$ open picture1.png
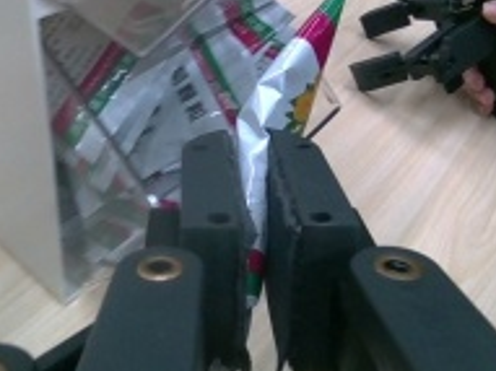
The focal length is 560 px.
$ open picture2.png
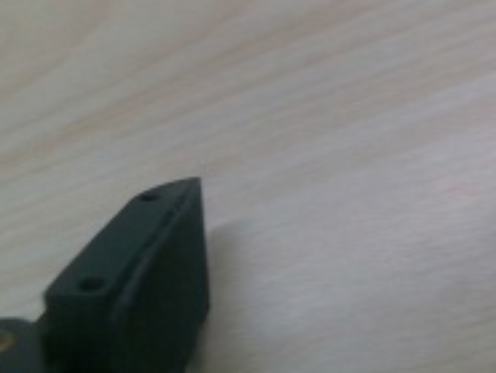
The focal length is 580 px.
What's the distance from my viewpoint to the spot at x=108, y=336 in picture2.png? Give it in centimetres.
6.5 centimeters
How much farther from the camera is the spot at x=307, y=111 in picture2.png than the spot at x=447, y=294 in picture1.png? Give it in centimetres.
5.1 centimeters
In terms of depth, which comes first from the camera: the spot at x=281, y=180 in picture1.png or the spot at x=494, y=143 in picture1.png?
the spot at x=281, y=180 in picture1.png
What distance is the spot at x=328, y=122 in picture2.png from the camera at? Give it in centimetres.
11.9 centimeters
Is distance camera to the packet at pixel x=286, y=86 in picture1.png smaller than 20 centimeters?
yes
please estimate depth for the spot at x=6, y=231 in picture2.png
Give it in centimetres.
12.0 centimeters
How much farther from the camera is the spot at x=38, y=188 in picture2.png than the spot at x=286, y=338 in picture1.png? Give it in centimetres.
3.7 centimeters
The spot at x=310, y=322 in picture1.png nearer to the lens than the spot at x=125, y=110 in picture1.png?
yes
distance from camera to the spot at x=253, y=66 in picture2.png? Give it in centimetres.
12.6 centimeters
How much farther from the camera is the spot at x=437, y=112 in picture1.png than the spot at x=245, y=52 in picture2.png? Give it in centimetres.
32.8 centimeters
